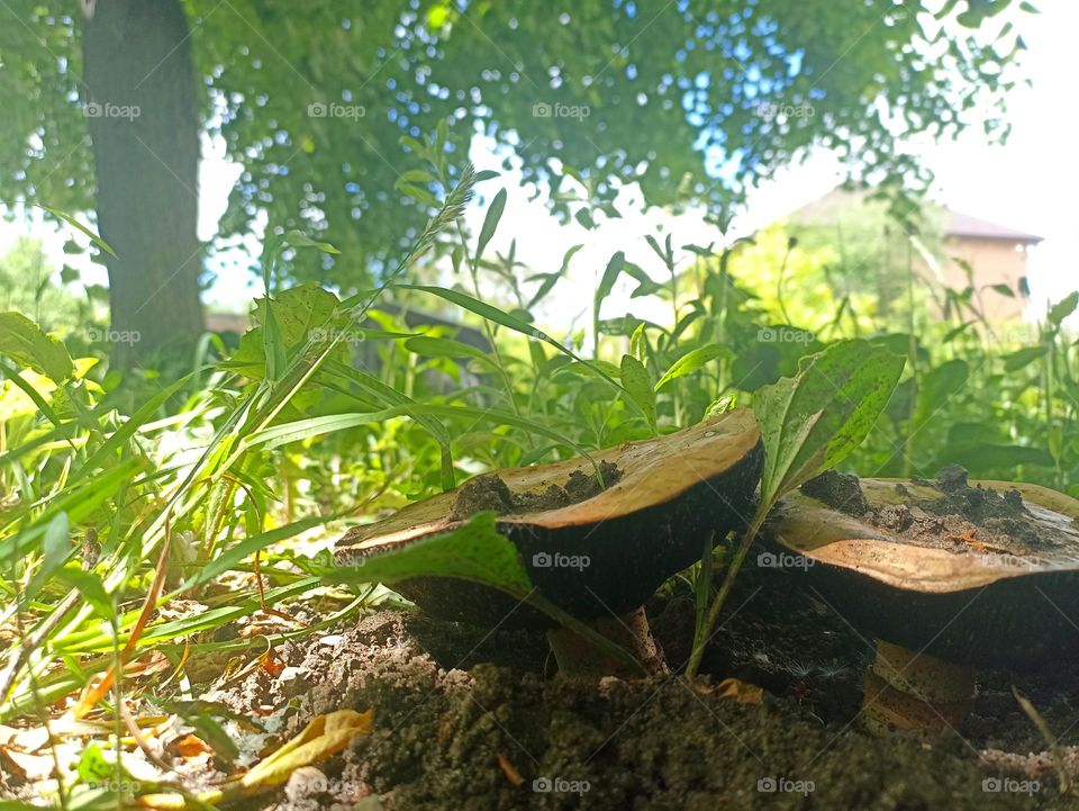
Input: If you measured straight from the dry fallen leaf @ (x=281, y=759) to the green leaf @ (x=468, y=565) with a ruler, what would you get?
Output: Around 5.9 cm.
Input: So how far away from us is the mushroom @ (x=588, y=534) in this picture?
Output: I'd estimate 23.5 cm.
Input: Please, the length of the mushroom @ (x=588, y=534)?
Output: I make the mushroom @ (x=588, y=534) about 9.6 cm.
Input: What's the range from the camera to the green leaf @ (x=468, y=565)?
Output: Around 22.7 cm.
